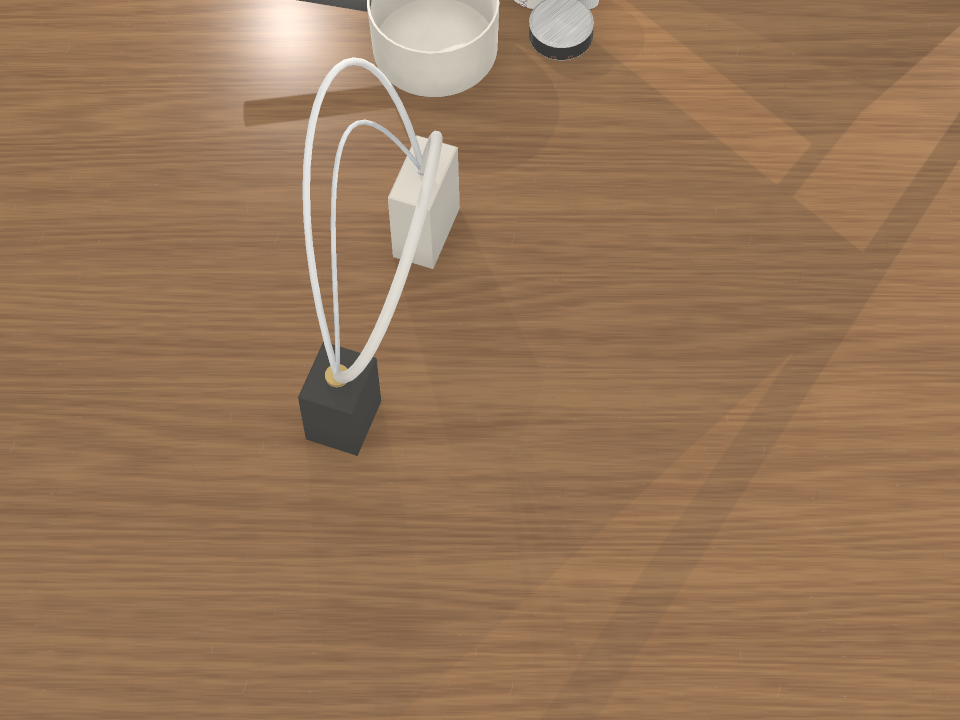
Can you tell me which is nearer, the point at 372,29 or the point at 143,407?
the point at 143,407

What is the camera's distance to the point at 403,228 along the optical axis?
243.6cm

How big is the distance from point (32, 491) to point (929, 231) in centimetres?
114.1

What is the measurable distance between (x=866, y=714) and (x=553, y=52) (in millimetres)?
956

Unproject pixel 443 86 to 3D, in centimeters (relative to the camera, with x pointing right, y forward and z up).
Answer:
(-4.7, 260.6, 35.4)

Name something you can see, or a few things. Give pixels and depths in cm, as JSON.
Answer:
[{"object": "can", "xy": [561, 29], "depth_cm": 263.3}]

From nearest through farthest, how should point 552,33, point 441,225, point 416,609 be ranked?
point 416,609
point 441,225
point 552,33

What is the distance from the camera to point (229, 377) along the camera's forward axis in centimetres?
242.5

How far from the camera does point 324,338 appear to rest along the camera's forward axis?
2.266 metres

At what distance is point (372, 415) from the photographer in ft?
7.813

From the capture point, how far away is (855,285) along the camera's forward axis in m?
2.479

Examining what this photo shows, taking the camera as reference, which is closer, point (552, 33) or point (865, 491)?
point (865, 491)

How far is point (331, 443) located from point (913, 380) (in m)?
0.699

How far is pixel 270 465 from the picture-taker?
7.765 ft

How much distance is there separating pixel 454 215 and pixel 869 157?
1.763 ft

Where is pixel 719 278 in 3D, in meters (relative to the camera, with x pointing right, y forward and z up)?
(0.296, 2.486, 0.101)

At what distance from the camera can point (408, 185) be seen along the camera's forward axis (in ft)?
7.856

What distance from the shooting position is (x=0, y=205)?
2549 millimetres
